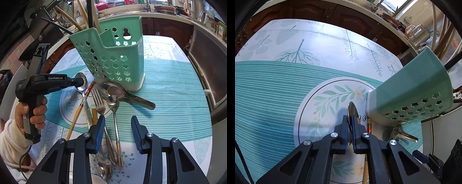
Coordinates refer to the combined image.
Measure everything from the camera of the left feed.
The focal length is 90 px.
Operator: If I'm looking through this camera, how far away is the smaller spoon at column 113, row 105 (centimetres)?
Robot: Close to 16.1 centimeters.
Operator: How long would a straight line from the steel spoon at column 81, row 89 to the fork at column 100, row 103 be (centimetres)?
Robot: 6.8 centimeters
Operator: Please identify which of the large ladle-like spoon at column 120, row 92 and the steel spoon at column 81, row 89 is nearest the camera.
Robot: Should be the large ladle-like spoon.
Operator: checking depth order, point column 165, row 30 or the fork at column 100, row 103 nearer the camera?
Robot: The fork at column 100, row 103, it seems.
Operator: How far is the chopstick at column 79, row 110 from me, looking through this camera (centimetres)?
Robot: 17.8 centimeters, roughly.
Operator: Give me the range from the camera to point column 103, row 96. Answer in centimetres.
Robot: It's 17.7 centimeters away.
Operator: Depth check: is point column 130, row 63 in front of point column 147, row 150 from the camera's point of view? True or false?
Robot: False.
